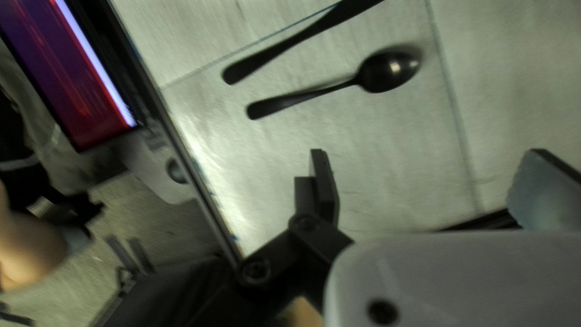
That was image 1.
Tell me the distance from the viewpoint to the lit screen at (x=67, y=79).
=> 417 mm.
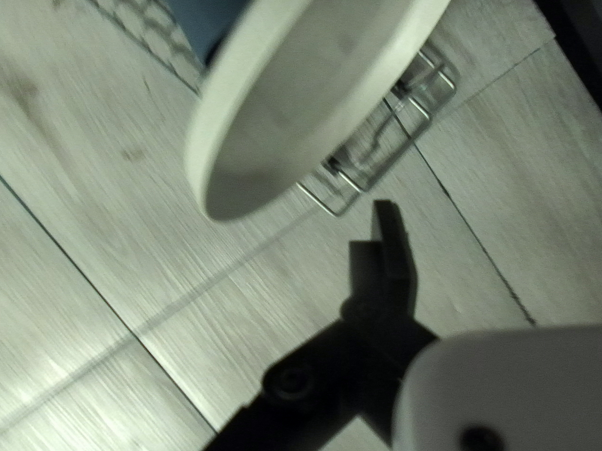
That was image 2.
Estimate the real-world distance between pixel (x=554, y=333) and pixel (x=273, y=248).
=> 379 mm.
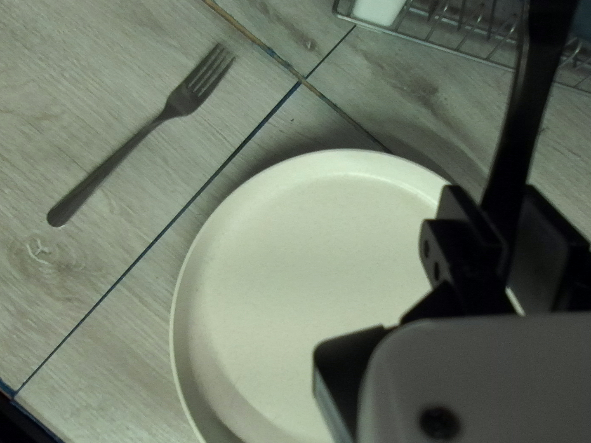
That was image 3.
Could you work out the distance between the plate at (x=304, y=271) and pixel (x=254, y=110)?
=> 134 mm.
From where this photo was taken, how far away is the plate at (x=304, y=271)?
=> 333 mm.
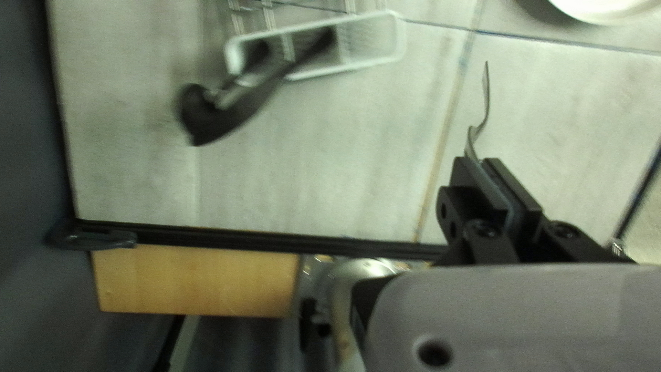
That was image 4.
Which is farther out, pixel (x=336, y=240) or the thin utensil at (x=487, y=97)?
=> Pixel (x=336, y=240).
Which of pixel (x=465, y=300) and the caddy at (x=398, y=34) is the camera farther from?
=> The caddy at (x=398, y=34).
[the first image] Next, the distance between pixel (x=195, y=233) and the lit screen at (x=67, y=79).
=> 1205 mm.
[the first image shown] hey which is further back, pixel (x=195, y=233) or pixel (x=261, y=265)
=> Pixel (x=195, y=233).
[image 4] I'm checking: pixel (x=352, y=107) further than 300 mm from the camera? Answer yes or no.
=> Yes.
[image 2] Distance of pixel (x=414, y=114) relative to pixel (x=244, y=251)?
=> 200 mm.
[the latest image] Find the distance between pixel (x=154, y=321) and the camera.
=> 726 mm.
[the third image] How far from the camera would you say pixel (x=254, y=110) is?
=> 353 mm.
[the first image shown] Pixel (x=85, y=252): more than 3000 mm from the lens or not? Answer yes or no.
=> No.
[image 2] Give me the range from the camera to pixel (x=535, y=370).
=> 74 mm.
